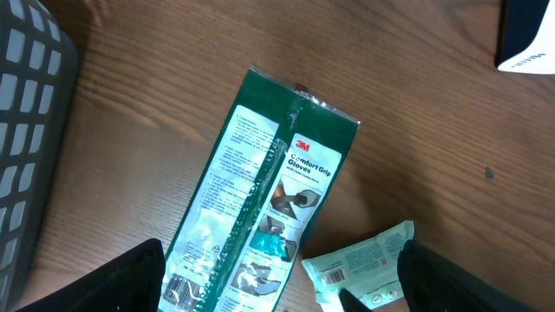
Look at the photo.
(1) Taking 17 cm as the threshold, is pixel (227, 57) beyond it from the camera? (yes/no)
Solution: Yes
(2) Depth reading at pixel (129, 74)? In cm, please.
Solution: 30.5 cm
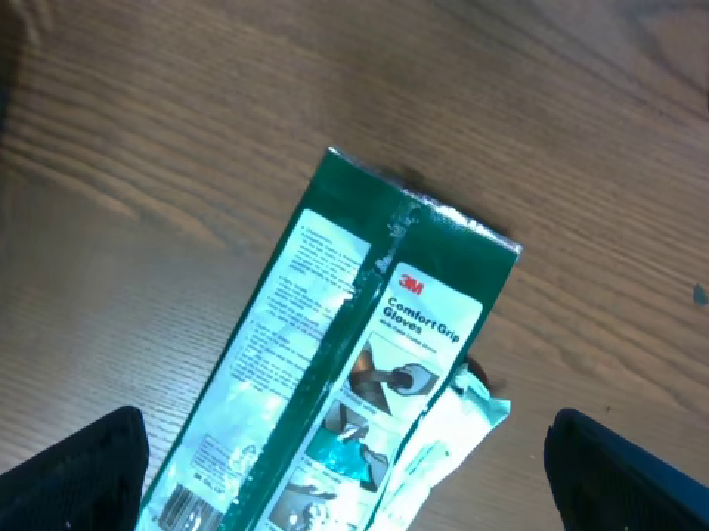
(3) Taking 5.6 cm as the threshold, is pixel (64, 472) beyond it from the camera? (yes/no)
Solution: Yes
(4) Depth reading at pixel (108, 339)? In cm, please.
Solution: 30.9 cm
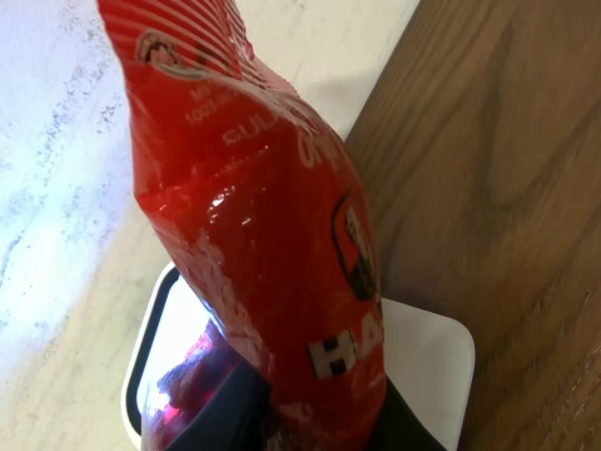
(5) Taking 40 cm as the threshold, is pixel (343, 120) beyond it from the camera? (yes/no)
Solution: No
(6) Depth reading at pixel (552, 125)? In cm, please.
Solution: 17.9 cm
